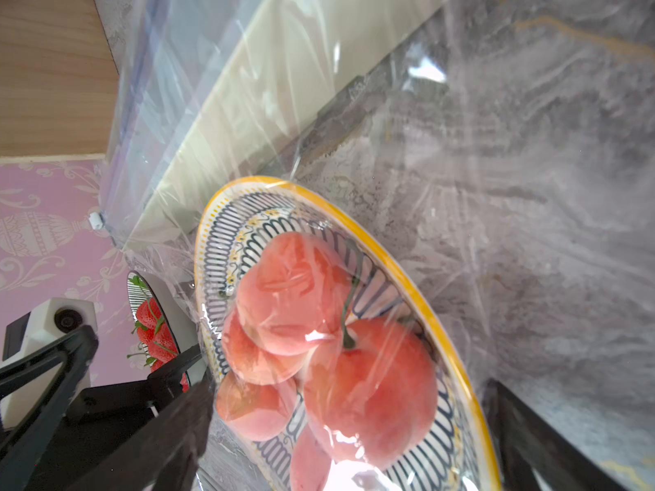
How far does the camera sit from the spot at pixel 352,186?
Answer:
Looks like 13.3 centimetres.
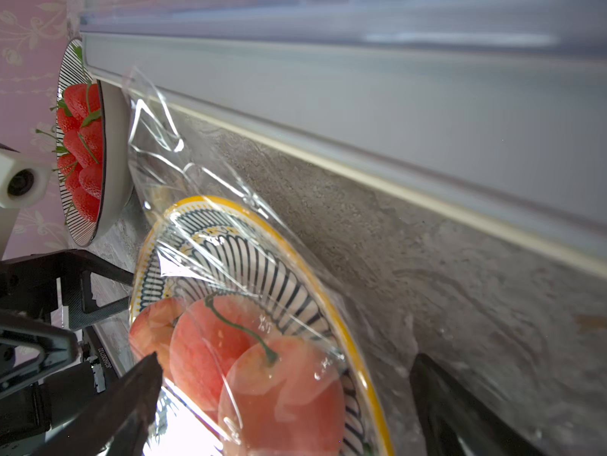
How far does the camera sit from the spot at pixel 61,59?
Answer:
Looks like 43.3 centimetres.
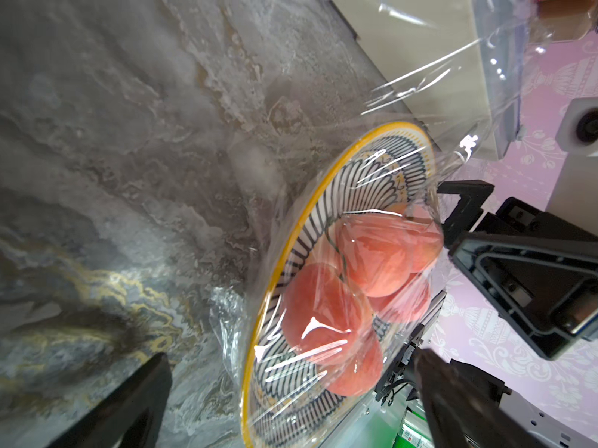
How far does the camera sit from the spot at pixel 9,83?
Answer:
Looks like 5.7 centimetres.
